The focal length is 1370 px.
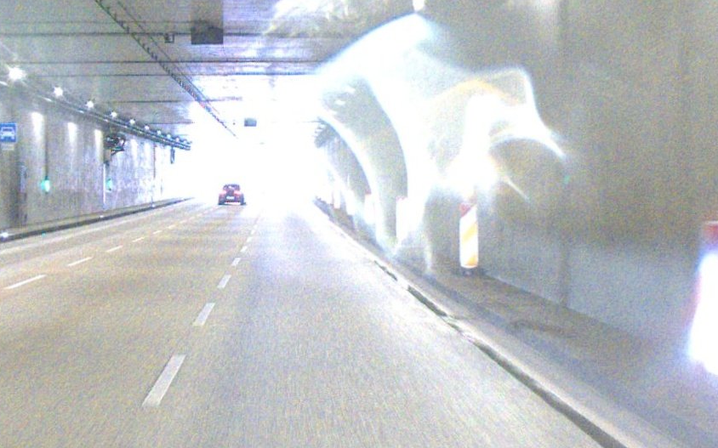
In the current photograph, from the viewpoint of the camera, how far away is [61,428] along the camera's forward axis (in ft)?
29.4

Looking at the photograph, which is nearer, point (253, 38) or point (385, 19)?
point (385, 19)

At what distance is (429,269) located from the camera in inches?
962

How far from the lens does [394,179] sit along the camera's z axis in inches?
1705

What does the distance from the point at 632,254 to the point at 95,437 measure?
712 cm

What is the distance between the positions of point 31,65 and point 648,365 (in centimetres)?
3363

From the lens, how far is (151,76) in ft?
158

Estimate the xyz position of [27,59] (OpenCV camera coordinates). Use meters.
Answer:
(-9.77, -4.64, 40.08)

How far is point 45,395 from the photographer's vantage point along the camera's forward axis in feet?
33.8

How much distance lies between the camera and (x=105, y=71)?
148 feet

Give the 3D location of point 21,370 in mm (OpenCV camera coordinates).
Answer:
(-2878, 1189, 11662)

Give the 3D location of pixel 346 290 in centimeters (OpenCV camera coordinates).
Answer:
(-19, 96, 2103)

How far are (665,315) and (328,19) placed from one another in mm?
19974

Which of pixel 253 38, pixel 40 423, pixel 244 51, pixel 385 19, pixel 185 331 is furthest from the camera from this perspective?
pixel 244 51

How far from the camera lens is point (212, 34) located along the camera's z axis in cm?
3201

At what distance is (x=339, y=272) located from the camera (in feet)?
82.5

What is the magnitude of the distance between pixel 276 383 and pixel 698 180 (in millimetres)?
3944

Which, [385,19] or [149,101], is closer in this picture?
[385,19]

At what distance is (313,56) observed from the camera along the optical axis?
135 ft

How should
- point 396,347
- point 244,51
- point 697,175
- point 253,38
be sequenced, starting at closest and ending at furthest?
point 697,175 < point 396,347 < point 253,38 < point 244,51

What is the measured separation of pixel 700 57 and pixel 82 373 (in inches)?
228

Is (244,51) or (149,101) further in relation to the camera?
(149,101)

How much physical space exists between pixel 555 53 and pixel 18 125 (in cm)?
2921
